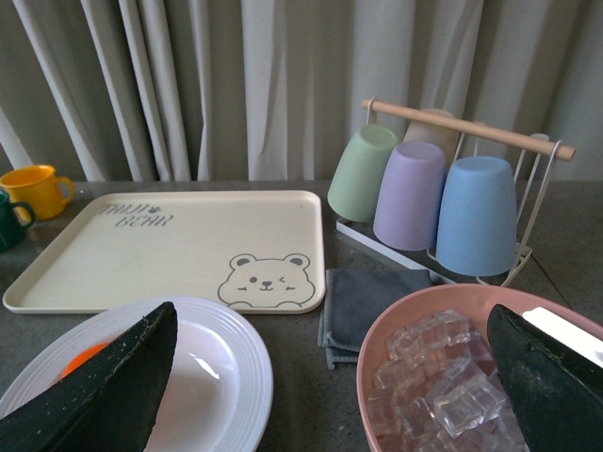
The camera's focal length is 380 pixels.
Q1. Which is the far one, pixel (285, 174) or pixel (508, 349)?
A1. Pixel (285, 174)

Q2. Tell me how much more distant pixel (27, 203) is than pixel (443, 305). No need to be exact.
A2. ~9 inches

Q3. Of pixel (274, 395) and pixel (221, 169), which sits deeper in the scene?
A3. Pixel (221, 169)

